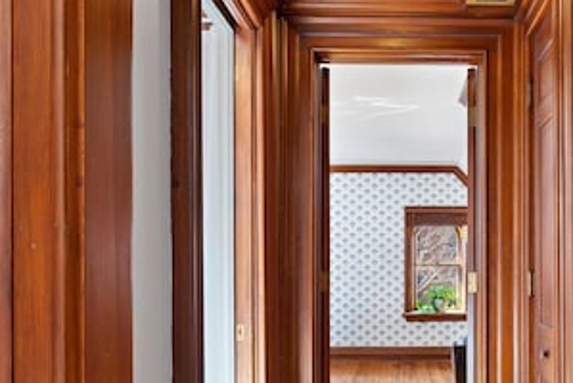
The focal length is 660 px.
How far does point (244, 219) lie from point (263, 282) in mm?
268

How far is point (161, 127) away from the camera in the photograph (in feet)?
4.92

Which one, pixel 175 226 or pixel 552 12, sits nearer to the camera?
pixel 175 226

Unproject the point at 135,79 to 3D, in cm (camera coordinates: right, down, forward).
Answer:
(-27, -20, 133)

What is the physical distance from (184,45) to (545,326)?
176cm

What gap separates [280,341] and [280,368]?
117mm

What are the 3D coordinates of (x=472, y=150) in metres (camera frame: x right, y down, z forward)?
(0.94, -0.21, 3.25)

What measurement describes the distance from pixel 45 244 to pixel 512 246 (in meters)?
2.41

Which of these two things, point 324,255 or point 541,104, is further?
point 324,255

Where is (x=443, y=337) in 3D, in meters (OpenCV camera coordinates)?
(2.09, 1.95, 8.46)

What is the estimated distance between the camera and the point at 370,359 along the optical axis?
8.47 metres

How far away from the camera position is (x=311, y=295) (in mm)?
3003

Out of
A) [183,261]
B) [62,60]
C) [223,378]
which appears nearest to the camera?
[62,60]

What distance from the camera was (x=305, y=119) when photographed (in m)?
3.10

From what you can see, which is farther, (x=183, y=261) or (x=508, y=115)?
(x=508, y=115)

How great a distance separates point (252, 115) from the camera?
2.76 m

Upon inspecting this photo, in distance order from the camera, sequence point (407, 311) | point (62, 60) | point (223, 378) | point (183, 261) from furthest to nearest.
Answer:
point (407, 311)
point (223, 378)
point (183, 261)
point (62, 60)

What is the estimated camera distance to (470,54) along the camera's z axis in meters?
3.08

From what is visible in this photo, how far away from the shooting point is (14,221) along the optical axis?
0.81 metres

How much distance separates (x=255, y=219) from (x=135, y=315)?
58.1 inches

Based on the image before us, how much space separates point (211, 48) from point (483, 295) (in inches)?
62.9

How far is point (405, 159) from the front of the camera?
8.39 metres

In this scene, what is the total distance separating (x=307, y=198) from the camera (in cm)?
306
